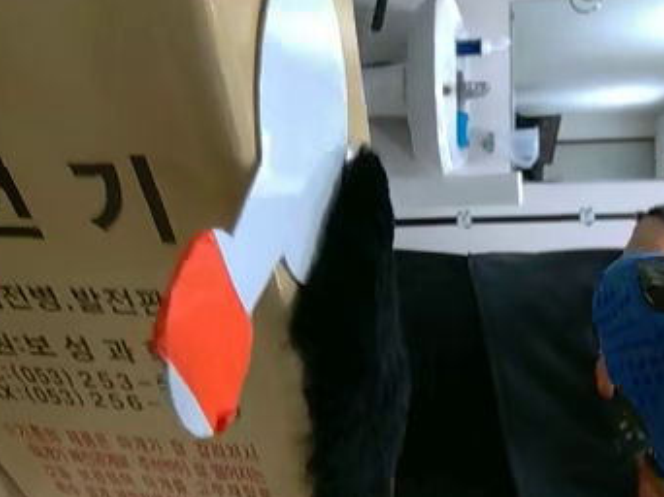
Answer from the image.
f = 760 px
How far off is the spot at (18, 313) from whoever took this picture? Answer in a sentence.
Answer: The distance from the camera to the spot at (18, 313) is 17.5 cm.
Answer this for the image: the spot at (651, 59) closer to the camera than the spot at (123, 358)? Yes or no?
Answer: No
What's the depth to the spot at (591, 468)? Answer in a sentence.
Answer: The z-distance from the camera to the spot at (591, 468) is 91.6 cm.
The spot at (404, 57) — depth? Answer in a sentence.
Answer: The distance between the camera and the spot at (404, 57) comes out to 228.4 cm.
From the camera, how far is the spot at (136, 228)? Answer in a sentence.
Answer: Seen from the camera, the spot at (136, 228) lies at a depth of 14.8 cm.
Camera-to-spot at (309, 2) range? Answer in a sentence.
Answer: The picture puts the spot at (309, 2) at a depth of 15.9 cm.
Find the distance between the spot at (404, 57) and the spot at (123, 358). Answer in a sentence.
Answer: The spot at (123, 358) lies at a distance from the spot at (404, 57) of about 220.6 cm.
